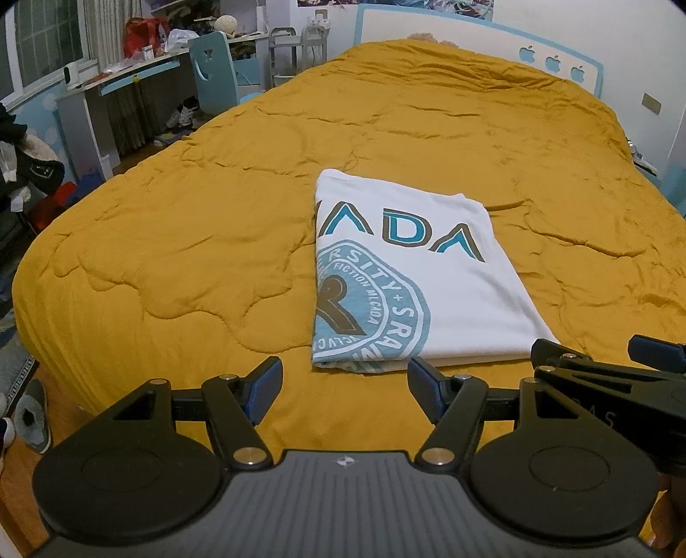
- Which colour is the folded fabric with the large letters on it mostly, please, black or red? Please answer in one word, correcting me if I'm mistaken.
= White
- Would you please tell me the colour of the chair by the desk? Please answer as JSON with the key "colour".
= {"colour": "light blue"}
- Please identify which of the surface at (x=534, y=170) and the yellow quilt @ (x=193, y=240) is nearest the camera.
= yellow quilt @ (x=193, y=240)
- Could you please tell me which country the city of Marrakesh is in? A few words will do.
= It is in Morocco.
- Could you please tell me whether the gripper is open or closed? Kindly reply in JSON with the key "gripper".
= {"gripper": "open"}
